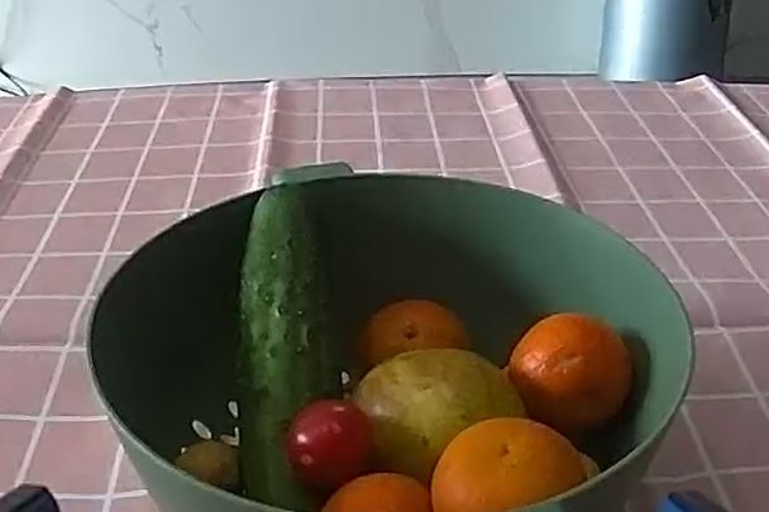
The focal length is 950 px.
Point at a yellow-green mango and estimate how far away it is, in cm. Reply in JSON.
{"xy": [438, 400], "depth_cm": 29.3}
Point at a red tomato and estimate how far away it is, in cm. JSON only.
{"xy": [329, 440], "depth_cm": 28.1}
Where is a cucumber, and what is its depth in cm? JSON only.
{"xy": [283, 323], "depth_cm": 32.3}
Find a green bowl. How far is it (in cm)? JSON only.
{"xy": [170, 254], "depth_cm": 34.5}
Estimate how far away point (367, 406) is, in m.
0.304
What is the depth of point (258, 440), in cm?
30.4
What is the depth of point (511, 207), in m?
0.371
